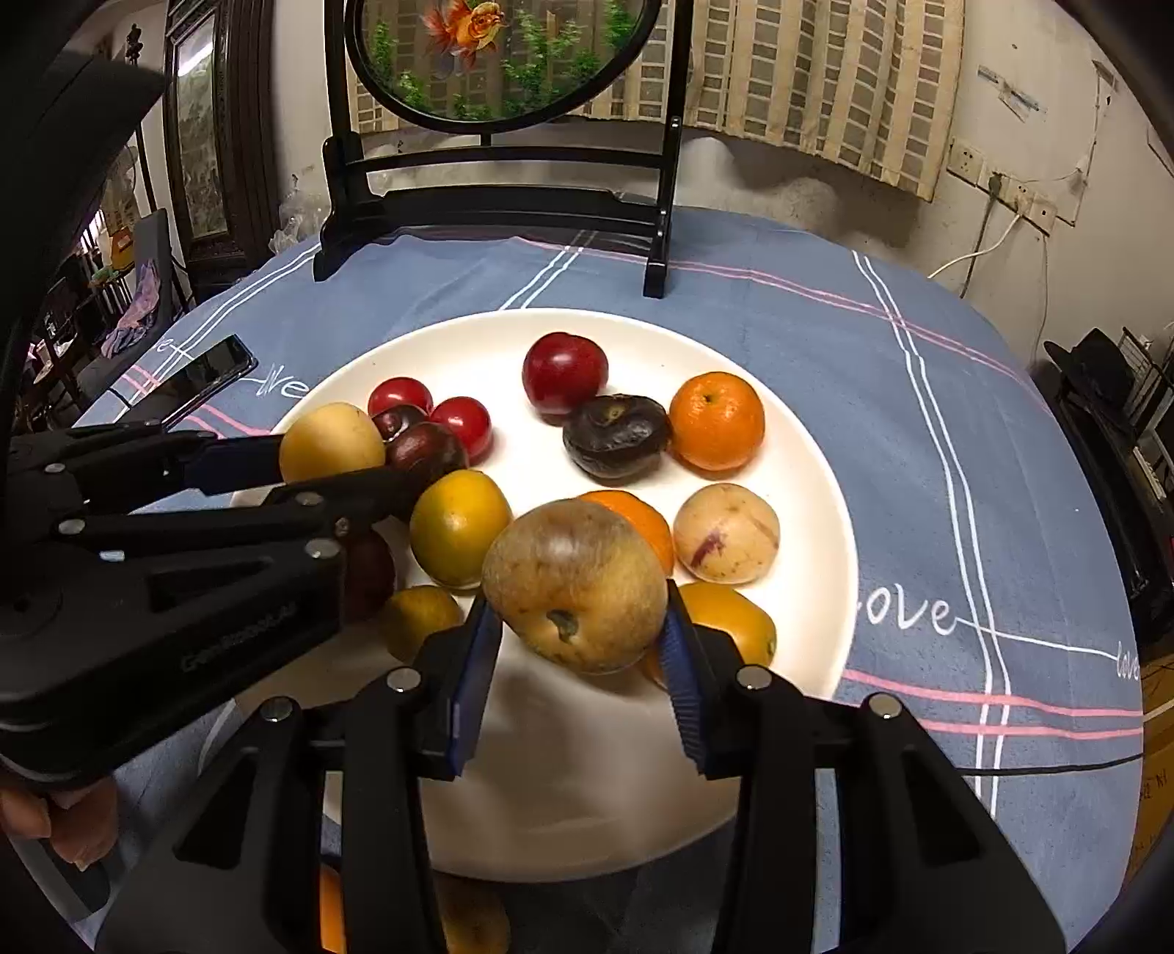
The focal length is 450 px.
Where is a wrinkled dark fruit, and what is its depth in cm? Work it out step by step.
Position in the image: (613, 435)
Opposite edges: (563, 437), (670, 437)
Apparent size = 670 - 563 = 107 px
Real size: about 4.5 cm
Distance = focal length * real size / apparent size = 450 * 4.5 / 107 = 18.9 cm
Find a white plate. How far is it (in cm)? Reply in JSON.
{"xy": [580, 780], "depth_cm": 11.9}
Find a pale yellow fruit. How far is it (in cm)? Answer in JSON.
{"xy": [332, 439], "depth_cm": 13.1}
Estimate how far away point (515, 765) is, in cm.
12.3
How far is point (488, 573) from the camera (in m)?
0.103
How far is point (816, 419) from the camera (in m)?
0.231
